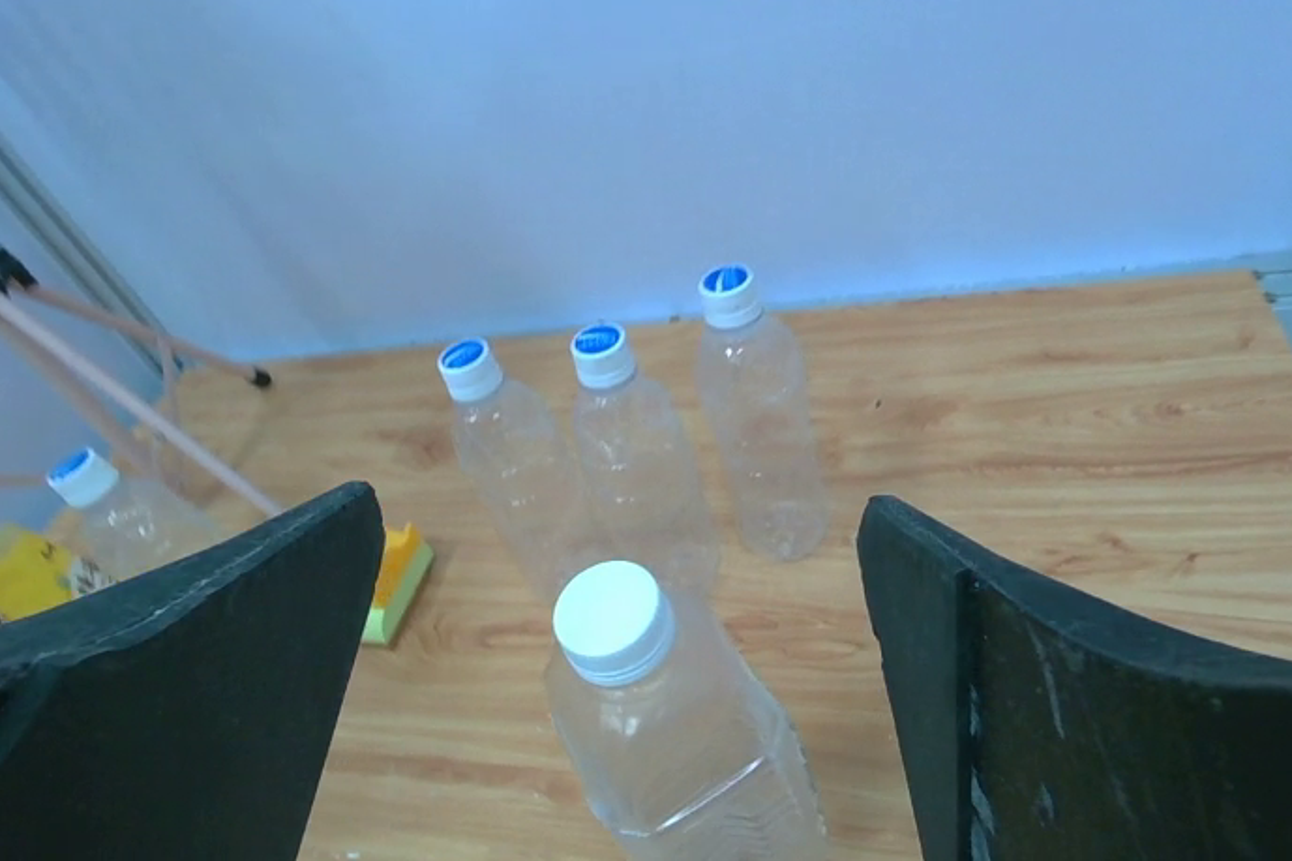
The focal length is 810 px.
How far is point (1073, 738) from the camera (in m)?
0.071
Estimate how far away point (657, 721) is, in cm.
27.7
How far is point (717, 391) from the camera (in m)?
0.452
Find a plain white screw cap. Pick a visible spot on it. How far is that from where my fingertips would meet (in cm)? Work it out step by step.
Where the fingertips would meet: pixel (615, 504), depth ≈ 14.9 cm
Plain white screw cap: pixel (612, 619), depth ≈ 27.0 cm
Forward = object depth − fingertip depth = 27.0 − 14.9 = 12.1 cm
Right of the fingertips ≈ -0.6 cm
Down from the fingertips ≈ 5.4 cm
Distance = √(forward² + right² + down²) = √(12.1² + (-0.6)² + 5.4²) = 13.3 cm
